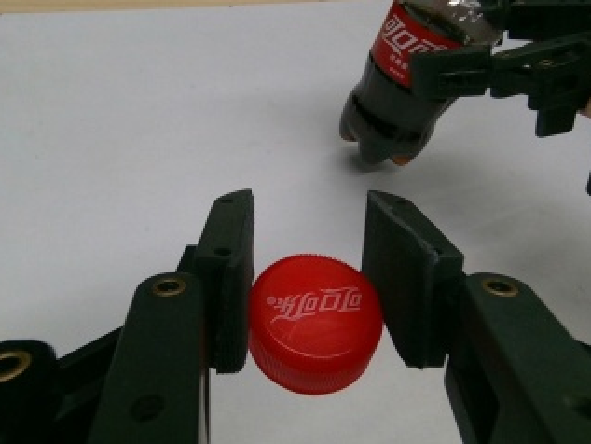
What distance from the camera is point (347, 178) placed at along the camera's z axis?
30.8cm

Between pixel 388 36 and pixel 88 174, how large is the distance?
19.7 centimetres

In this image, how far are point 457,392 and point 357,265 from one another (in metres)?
0.189

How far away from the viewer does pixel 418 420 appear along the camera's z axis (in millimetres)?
219

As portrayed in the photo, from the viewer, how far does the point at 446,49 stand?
0.211 meters

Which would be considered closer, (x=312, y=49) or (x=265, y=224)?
(x=265, y=224)

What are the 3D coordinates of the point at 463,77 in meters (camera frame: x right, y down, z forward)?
(0.085, -0.073, 0.208)

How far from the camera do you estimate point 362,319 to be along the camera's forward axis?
0.091m

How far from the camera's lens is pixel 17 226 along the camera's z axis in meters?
0.216

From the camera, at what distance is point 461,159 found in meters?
0.357

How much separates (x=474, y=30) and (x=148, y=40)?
25.5 centimetres

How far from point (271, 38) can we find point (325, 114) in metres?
0.107

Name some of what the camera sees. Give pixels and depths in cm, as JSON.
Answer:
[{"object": "red screw cap", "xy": [316, 323], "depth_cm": 8.8}, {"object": "bottle", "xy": [394, 86], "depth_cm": 24.1}]

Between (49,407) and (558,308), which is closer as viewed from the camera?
(49,407)

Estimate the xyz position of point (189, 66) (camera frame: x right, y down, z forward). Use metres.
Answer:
(-0.088, -0.129, 0.331)

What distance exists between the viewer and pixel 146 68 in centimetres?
31.6

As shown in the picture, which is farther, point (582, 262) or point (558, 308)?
point (582, 262)

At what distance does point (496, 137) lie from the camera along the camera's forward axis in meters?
0.392
